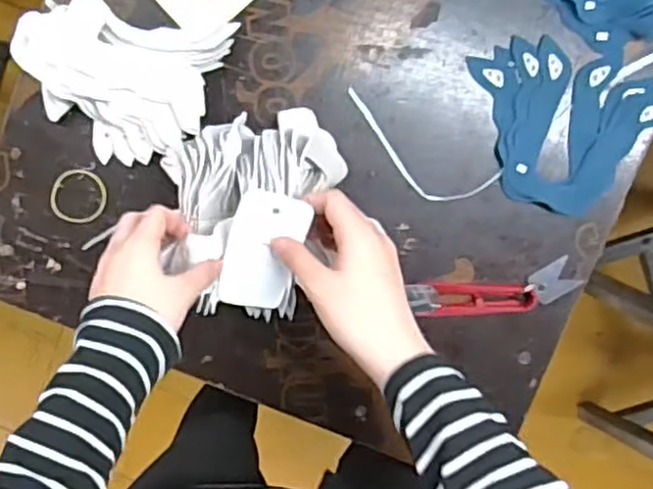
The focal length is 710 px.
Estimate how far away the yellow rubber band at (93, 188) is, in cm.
61.1
